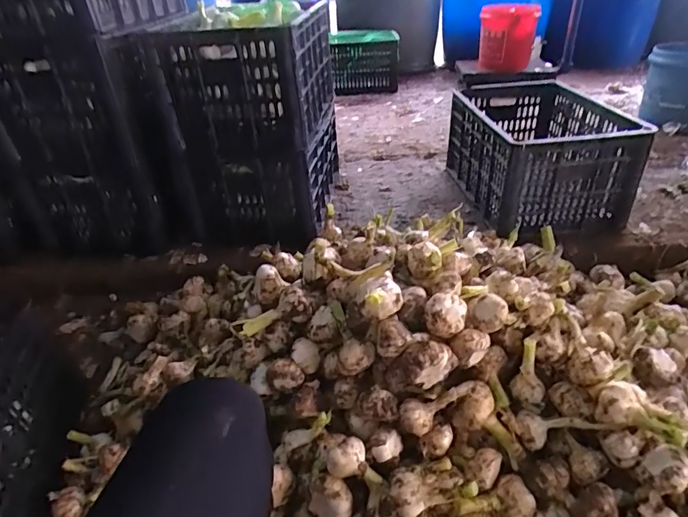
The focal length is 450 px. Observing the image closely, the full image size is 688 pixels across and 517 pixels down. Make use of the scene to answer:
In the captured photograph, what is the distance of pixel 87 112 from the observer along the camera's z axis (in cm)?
90.7

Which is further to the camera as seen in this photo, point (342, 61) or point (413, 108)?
point (342, 61)

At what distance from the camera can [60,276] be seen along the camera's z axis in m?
1.066

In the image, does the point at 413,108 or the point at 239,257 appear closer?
the point at 239,257

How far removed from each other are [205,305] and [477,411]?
0.589 metres

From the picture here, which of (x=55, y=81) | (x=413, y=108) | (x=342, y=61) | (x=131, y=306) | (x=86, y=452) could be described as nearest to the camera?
(x=86, y=452)

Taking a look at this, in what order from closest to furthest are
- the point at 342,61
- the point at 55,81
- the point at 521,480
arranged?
the point at 521,480 → the point at 55,81 → the point at 342,61

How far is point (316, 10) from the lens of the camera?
1128 millimetres

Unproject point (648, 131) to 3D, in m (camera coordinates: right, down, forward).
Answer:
(0.619, -0.259, 0.917)

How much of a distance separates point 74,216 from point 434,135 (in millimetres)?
1256

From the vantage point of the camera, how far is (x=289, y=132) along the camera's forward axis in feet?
3.124

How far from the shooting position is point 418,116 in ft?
6.776

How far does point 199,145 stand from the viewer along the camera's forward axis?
1.036 meters

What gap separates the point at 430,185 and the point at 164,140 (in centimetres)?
72.9

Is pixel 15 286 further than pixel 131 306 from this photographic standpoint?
Yes

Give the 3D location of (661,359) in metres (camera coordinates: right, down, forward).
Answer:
(0.413, 0.131, 0.585)

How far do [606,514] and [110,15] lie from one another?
1.052 meters

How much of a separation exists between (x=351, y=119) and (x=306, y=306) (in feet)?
5.347

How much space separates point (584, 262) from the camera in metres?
0.995

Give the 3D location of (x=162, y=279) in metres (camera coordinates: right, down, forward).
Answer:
(-0.416, 0.047, 1.032)

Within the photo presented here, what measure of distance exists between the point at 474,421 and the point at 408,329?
5.19 inches

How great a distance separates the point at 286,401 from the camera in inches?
24.21

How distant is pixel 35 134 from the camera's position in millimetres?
914
